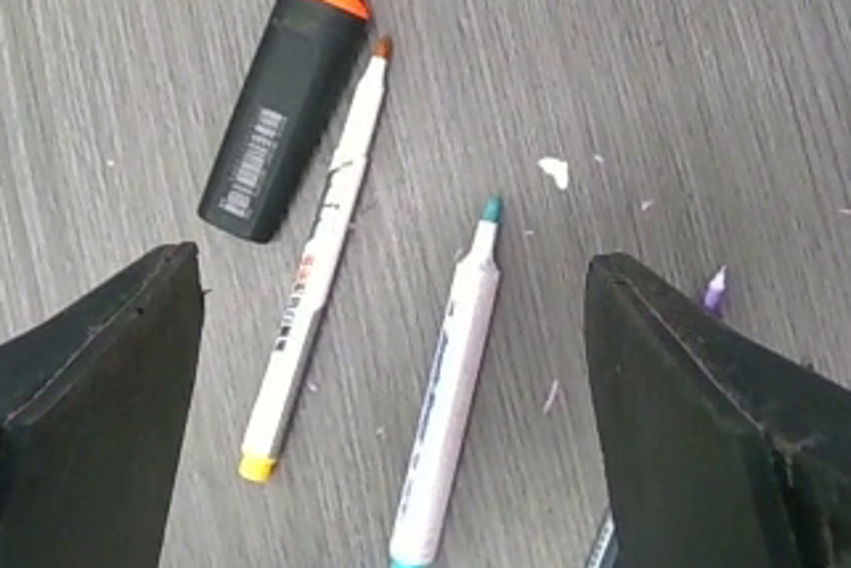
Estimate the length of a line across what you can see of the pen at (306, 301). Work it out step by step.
True size ≈ 13.4 cm
Opposite edges: (251, 478), (389, 43)
Size in the image = √((389 - 251)² + (478 - 43)²) = 456 px
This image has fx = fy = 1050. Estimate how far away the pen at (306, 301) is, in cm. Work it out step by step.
Depth = focal length × true size / size in the image = 1050 × 13.4 / 456 = 30.9 cm
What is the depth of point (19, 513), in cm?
8.1
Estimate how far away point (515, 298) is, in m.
0.30
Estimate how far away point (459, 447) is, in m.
0.30
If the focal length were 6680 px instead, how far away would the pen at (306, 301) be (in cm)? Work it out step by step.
Depth = focal length × true size / size in the image = 6680 × 13.4 / 456 = 196.3 cm
